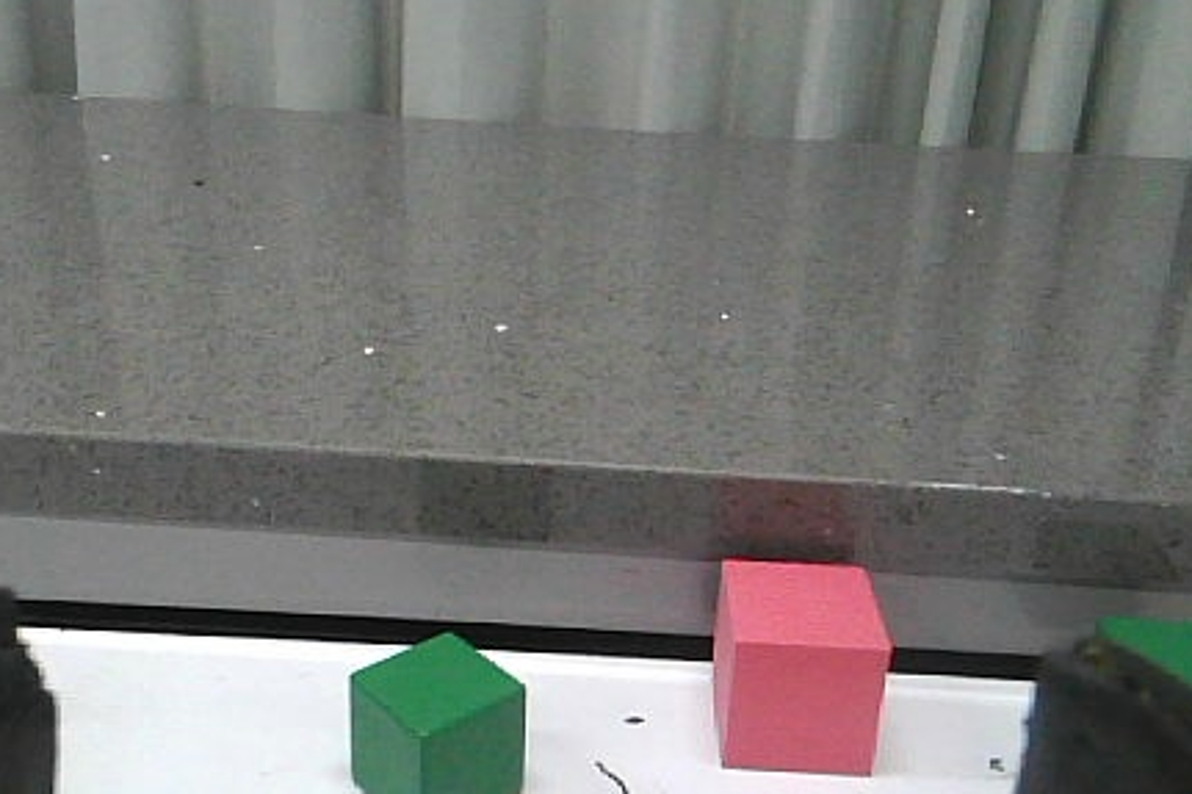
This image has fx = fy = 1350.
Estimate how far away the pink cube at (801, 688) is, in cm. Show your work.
Physical size ≈ 8.1 cm
Edges: (798, 769), (806, 564)
Apparent size = √((806 - 798)² + (769 - 564)²) = 205 px
Distance = focal length × physical size / apparent size = 1350 × 8.1 / 205 = 53.3 cm
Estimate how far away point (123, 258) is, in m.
0.774
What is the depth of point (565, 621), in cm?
60.2
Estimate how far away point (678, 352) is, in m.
0.686
